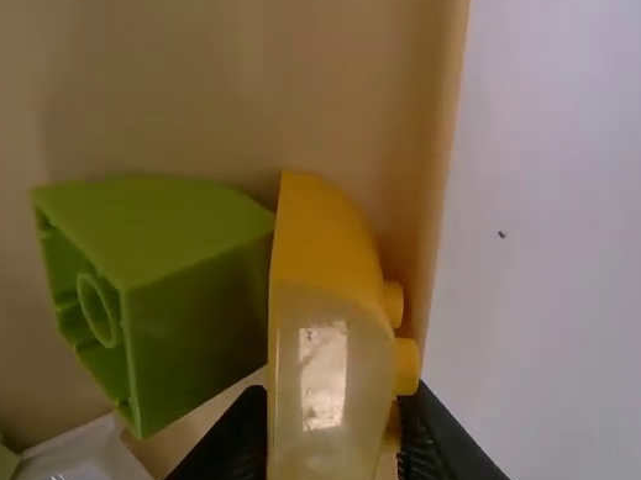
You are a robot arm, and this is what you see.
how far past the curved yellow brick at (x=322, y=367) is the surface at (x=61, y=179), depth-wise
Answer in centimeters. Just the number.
2.0
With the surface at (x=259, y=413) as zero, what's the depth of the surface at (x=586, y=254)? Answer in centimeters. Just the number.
2.2
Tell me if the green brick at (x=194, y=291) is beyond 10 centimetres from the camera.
nope
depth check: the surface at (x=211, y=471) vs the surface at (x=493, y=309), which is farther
surface at (x=493, y=309)
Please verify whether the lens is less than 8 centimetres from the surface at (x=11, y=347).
nope
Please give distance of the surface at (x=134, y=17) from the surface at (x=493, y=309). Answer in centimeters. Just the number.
9.3
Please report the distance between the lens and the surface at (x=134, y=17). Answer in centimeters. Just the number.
7.6
